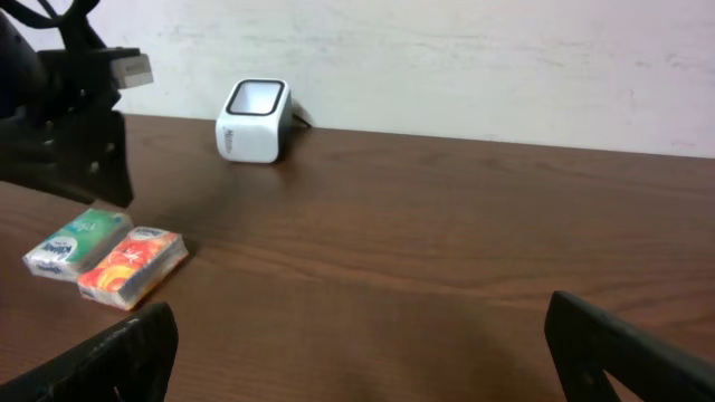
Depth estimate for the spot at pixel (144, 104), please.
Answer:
Estimated at 65.2 cm.
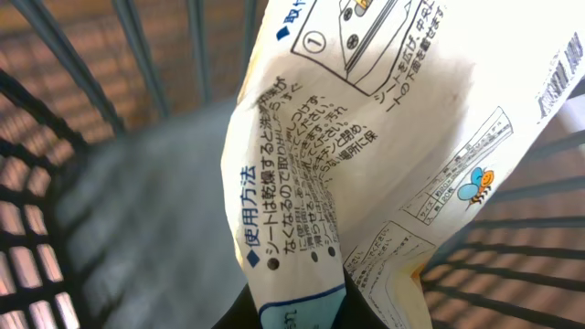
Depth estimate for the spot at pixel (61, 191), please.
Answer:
Estimated at 23.6 cm.
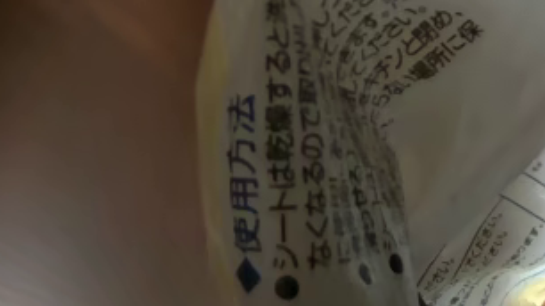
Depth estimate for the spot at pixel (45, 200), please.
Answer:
Estimated at 34.0 cm.
